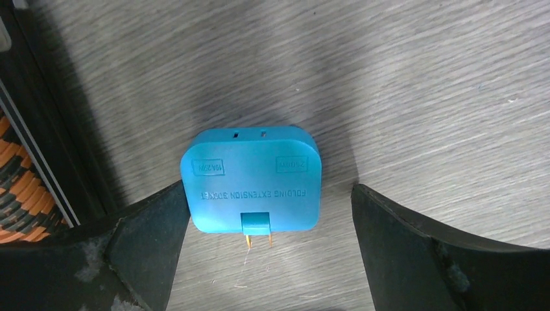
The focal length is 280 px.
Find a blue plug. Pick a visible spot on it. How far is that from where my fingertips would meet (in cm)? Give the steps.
Where the fingertips would meet: pixel (270, 188), depth ≈ 14.9 cm
Blue plug: pixel (251, 166), depth ≈ 12.7 cm
Forward = object depth − fingertip depth = 12.7 − 14.9 = -2.2 cm
Right of the fingertips ≈ -0.8 cm
Down from the fingertips ≈ -1.2 cm
Distance = √(forward² + right² + down²) = √((-2.2)² + (-0.8)² + (-1.2)²) = 2.6 cm
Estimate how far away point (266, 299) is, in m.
0.198
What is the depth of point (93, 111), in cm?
13.1
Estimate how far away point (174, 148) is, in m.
0.141
